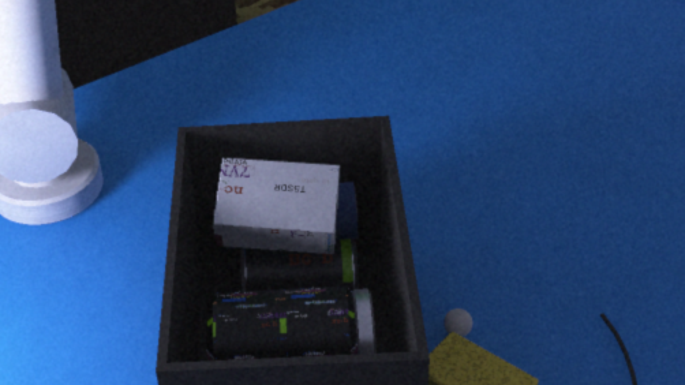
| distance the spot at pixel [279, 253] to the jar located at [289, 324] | 16.4 centimeters |
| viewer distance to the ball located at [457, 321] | 100.6 centimeters |
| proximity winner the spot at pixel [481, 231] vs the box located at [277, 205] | The box located at [277, 205] |
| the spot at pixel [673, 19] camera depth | 144.7 centimeters |
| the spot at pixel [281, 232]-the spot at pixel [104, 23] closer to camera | The spot at pixel [281, 232] |
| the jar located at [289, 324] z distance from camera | 84.8 centimeters |
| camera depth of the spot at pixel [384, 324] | 103.3 centimeters |
